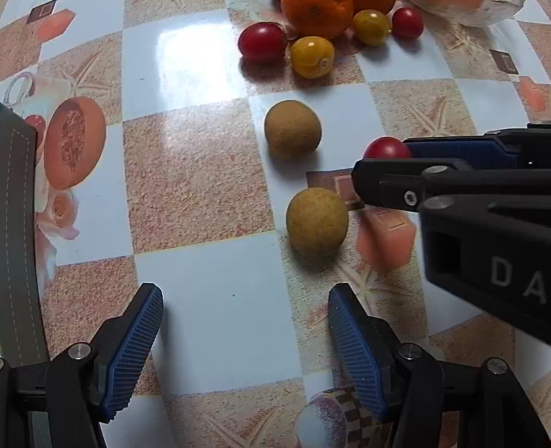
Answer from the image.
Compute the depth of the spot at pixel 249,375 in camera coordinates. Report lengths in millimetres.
Looks like 127 millimetres.
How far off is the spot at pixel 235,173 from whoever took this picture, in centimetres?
It's 13.9 centimetres away.
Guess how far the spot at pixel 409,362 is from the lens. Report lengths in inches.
That's 3.0 inches.
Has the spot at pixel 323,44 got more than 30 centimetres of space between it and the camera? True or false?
False.
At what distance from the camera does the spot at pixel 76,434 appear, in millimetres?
That's 46 millimetres.
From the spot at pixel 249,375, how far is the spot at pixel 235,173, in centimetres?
Looks like 9.0 centimetres.
